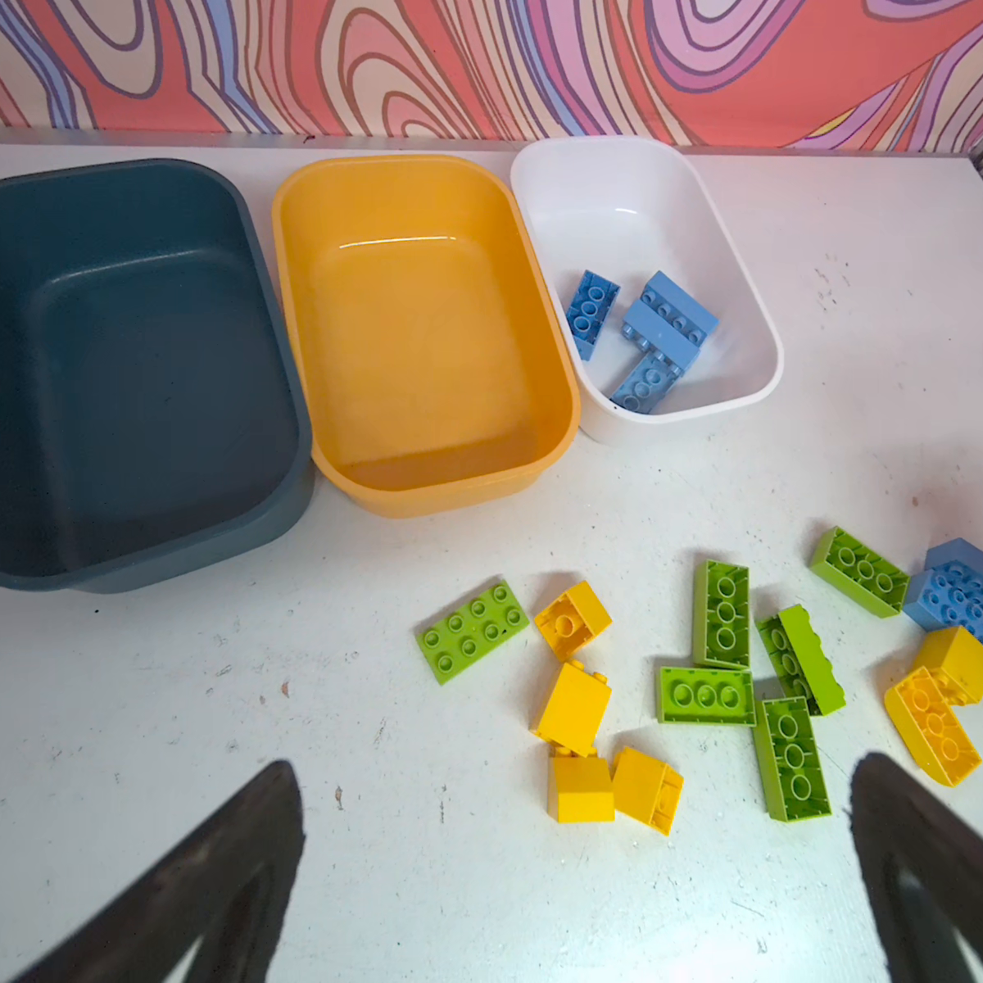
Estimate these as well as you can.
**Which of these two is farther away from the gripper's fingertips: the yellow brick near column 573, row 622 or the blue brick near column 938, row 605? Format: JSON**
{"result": "blue brick"}

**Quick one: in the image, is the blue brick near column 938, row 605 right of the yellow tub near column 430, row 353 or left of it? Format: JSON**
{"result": "right"}

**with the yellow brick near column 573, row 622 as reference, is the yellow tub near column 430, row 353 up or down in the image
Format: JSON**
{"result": "up"}

